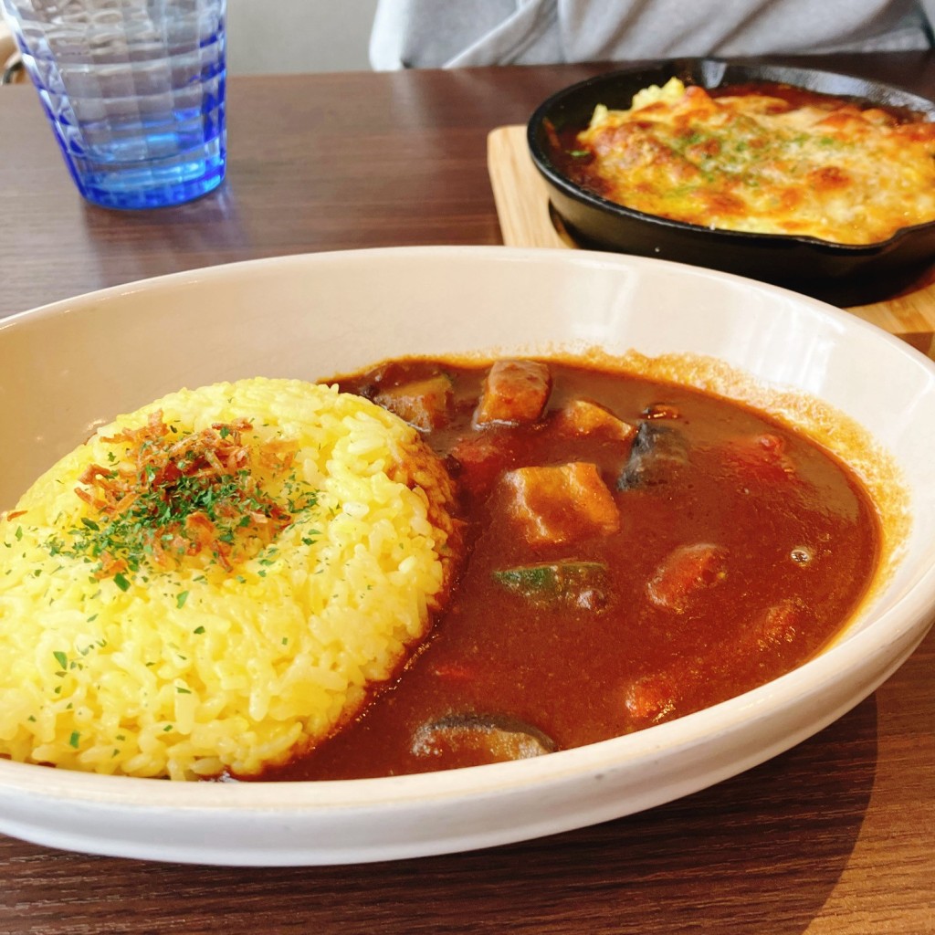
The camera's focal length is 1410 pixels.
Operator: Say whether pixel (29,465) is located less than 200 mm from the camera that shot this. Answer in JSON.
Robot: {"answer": false}
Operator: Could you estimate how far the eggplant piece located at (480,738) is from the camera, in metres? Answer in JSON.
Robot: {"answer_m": 0.299}
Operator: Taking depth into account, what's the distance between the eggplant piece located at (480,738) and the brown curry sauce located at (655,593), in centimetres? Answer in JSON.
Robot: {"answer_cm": 6.0}
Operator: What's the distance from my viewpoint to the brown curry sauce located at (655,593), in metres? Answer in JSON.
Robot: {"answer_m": 0.332}
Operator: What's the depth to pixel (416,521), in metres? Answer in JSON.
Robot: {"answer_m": 0.342}
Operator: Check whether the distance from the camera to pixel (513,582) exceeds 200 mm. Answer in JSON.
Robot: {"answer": true}
